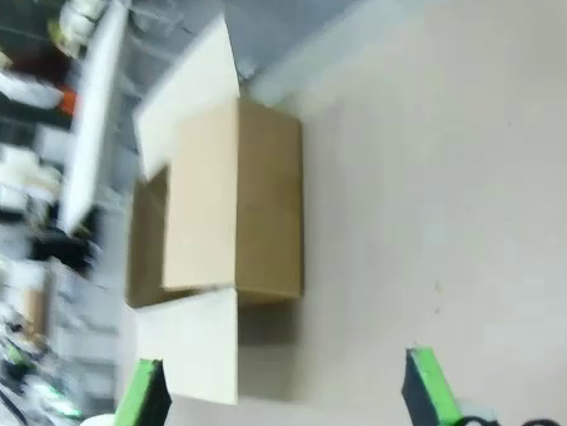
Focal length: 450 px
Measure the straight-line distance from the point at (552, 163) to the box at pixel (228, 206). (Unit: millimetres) Around 348 millimetres, point to point.
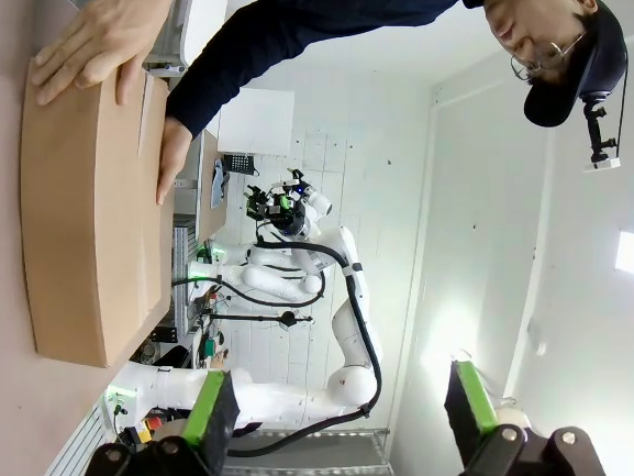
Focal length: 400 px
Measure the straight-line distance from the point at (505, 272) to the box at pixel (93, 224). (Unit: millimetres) Around 2264 millimetres, point to point.
